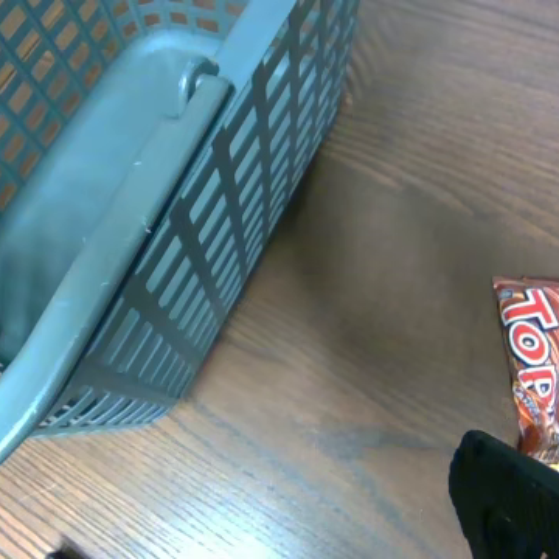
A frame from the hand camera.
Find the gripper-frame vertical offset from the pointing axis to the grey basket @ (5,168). Down 0.034 m.
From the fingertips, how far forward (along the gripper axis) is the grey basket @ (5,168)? About 0.370 m.
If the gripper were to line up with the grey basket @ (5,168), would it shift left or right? Left.
